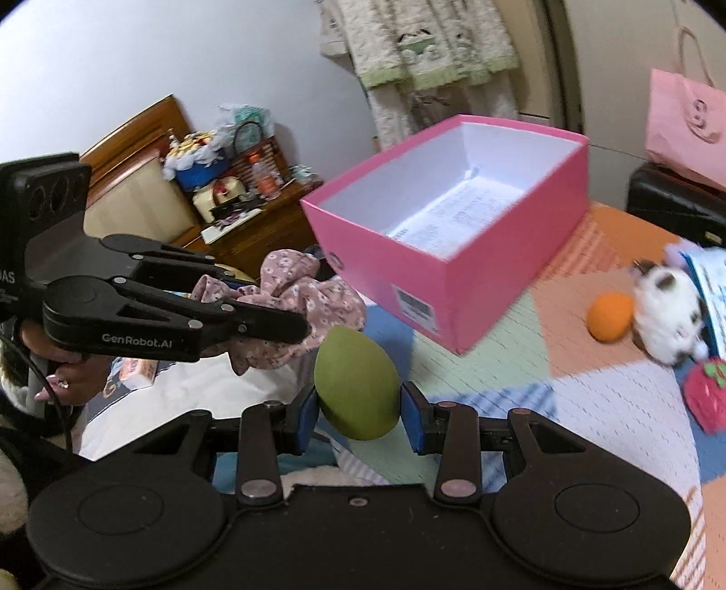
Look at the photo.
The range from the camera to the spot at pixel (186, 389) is 28.1 in.
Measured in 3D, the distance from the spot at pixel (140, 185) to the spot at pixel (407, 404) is 52.1 in.
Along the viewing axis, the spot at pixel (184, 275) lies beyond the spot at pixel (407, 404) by 3.0 in.
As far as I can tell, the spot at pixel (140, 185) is 39.8 in from the camera.
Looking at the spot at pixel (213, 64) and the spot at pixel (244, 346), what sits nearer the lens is the spot at pixel (244, 346).
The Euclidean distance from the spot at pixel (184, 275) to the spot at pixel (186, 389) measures 24.5 in.
